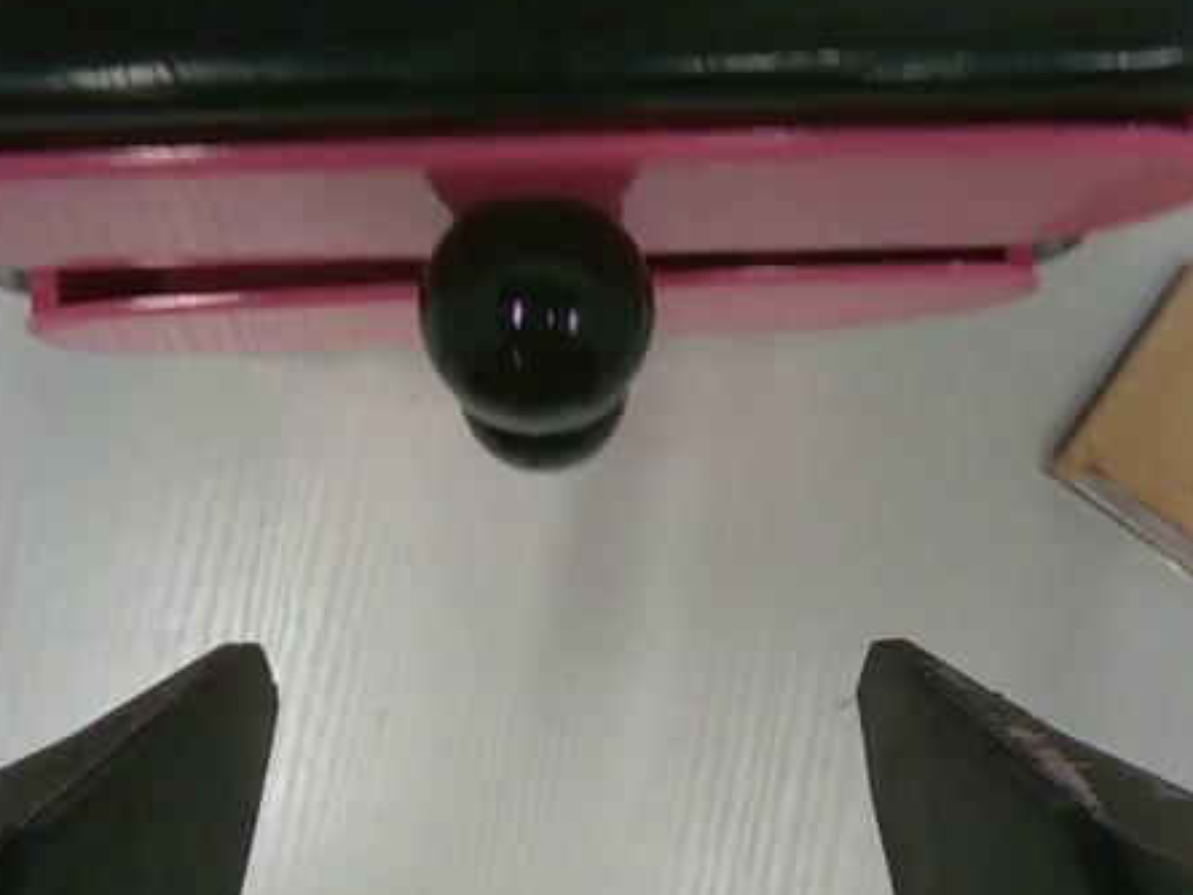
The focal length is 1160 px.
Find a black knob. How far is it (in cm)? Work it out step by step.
Location: (532, 293)
Edges: (424, 334), (650, 334)
Apparent size = 650 - 424 = 226 px
Actual size ≈ 2.8 cm
Distance = focal length × actual size / apparent size = 1160 × 2.8 / 226 = 14.4 cm
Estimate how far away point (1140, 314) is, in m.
0.303
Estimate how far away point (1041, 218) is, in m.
0.157
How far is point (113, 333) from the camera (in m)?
0.196
